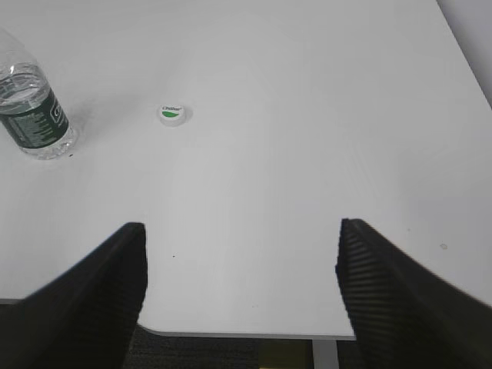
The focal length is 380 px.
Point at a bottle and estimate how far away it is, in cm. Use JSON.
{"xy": [33, 117], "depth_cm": 36.7}
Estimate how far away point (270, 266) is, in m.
0.354
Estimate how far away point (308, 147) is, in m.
0.438
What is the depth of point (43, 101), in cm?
36.7
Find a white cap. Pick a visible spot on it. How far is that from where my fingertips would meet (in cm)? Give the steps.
Where the fingertips would meet: pixel (244, 249), depth ≈ 12.1 cm
White cap: pixel (171, 114), depth ≈ 44.8 cm
Ahead = object depth - fingertip depth = 44.8 - 12.1 = 32.7 cm
Right of the fingertips ≈ -8.9 cm
Down from the fingertips ≈ -9.2 cm
Distance = √(ahead² + right² + down²) = √(32.7² + (-8.9)² + (-9.2)²) = 35.1 cm
